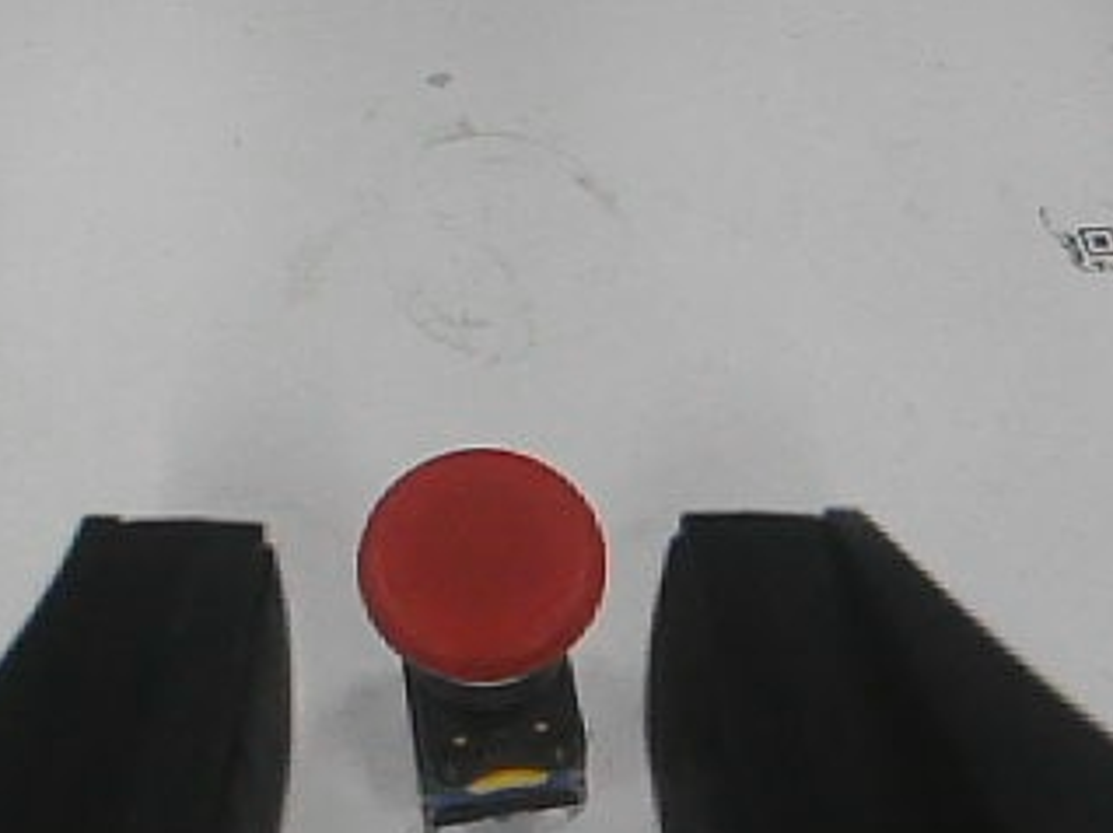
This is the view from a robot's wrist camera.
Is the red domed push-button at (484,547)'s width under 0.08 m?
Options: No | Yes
Yes
